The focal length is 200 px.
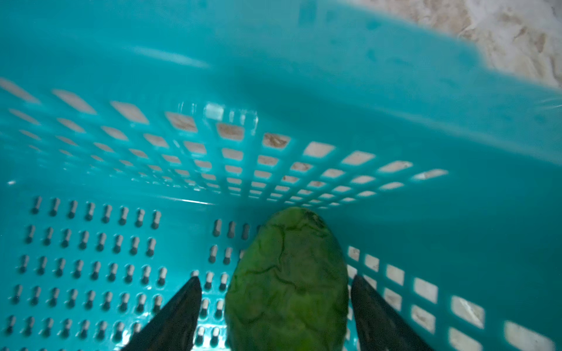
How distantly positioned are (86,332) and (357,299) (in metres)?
0.150

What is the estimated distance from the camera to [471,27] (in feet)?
0.544

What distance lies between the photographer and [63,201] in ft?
0.370

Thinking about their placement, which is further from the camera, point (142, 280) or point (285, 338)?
point (142, 280)

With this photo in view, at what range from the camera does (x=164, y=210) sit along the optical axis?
12.1 cm

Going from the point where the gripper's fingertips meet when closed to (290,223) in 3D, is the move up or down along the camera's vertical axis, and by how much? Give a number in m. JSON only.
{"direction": "up", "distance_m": 0.029}

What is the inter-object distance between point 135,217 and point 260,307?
92mm

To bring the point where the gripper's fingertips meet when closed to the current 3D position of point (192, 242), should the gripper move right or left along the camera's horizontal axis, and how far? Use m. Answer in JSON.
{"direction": "left", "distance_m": 0.052}

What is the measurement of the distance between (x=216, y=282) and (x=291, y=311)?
2.57 inches

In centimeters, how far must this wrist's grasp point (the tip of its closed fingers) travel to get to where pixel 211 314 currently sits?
5.7

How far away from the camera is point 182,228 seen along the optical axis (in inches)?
4.81

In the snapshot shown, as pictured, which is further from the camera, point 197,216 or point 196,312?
point 197,216

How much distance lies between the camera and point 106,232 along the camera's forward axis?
0.379ft

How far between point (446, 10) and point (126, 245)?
28.8cm

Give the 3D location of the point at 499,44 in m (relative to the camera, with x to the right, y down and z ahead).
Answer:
(0.192, -0.105, 0.170)

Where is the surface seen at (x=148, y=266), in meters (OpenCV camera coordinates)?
(-0.077, 0.052, 0.118)

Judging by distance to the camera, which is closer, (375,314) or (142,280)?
(375,314)

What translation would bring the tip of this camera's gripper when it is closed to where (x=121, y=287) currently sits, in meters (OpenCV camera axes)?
(-0.091, 0.012, 0.021)

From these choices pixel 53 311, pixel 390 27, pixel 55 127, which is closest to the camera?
pixel 55 127

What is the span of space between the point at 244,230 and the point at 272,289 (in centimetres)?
5.2

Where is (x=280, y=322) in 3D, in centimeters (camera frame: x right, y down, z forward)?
(0.2, 5.4, 7.6)

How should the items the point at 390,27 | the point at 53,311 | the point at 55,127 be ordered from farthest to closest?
the point at 390,27 → the point at 53,311 → the point at 55,127

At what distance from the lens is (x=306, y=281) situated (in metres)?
0.079

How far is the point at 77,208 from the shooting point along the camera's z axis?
0.374 ft

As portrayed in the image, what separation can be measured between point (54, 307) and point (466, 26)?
0.344 meters

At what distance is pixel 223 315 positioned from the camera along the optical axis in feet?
0.402

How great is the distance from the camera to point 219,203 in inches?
4.88
